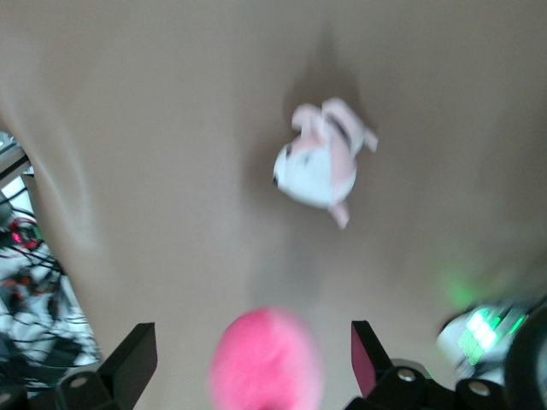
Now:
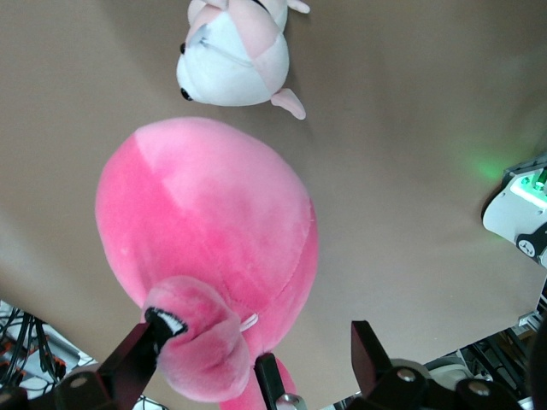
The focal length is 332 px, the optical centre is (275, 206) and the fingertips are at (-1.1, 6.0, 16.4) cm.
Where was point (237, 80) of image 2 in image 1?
[314, 190]
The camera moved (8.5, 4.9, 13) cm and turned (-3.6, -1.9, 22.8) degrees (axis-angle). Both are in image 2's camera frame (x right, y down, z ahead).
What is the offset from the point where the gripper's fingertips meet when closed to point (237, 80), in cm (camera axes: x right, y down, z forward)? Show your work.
In image 1: (314, 190)
Lens distortion: small
Without the rotation = (314, 190) rotated by (3.6, 1.9, -22.8) degrees = (312, 153)
Disparity in x = 312 - 237 = 75 px
Pixels from centre = 312 - 275 = 37 px
Depth = (focal length * move right - pixels from centre * move ahead) / disparity = (332 * 8.5 - 37 * 13) / 75 = (2822 - 481) / 75 = 2341 / 75 = 31.2 cm
Right of the camera = (x - centre x) * depth / focal length = (237 - 275) * 31.2 / 332 = -3.6 cm
Down from the camera = (y - centre y) * depth / focal length = (80 - 206) * 31.2 / 332 = -11.8 cm
From the fingertips = (right, down, depth) - fingertips = (-3.6, -11.8, 31.2) - (-1.1, 6.0, 16.4) = (-2.5, -17.8, 14.8) cm
Is that point where the fingertips would close? no
